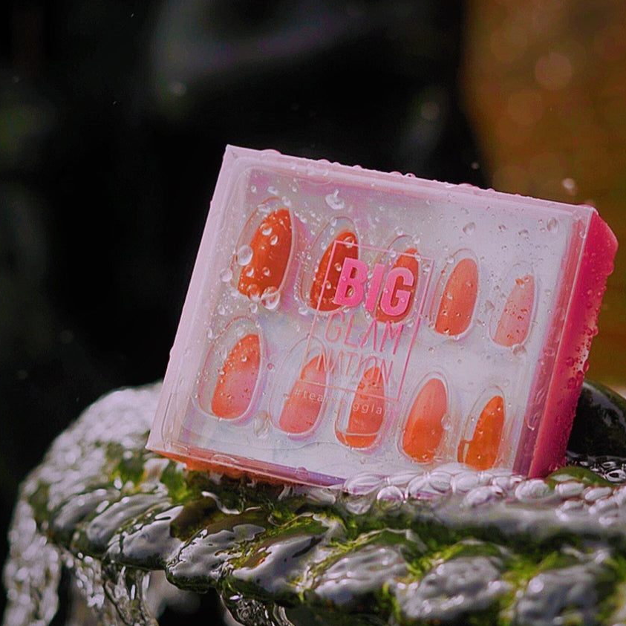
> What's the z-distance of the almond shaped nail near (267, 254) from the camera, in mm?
353
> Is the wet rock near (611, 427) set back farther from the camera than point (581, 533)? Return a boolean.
True
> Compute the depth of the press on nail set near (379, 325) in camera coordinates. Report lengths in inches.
13.6
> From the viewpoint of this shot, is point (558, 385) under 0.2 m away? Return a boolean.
False
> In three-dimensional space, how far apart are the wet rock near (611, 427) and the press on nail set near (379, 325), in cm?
7.1
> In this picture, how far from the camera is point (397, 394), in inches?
13.5
